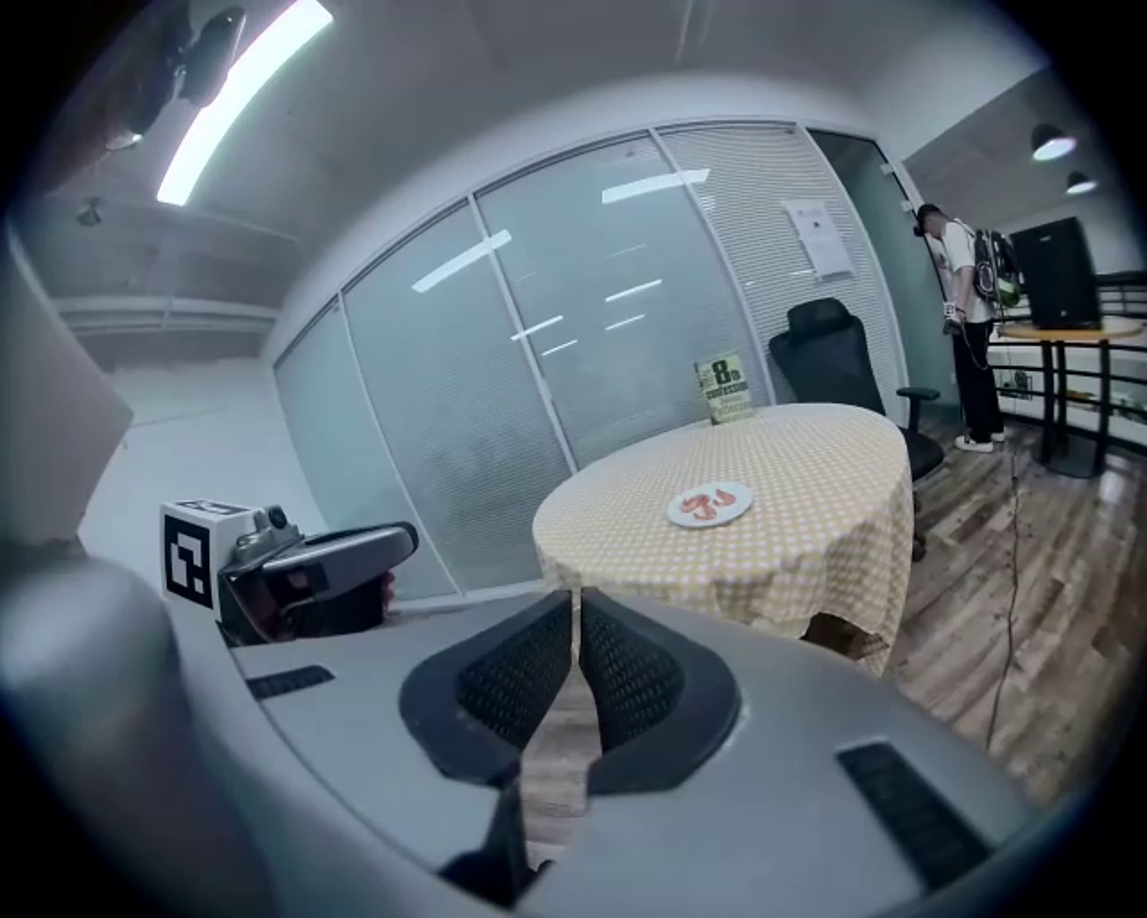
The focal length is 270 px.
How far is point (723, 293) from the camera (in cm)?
109.9
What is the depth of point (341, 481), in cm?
164.0
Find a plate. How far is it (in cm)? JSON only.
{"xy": [708, 506], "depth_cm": 43.4}
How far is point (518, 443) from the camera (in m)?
1.392
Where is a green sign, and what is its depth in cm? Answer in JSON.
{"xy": [721, 388], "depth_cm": 91.2}
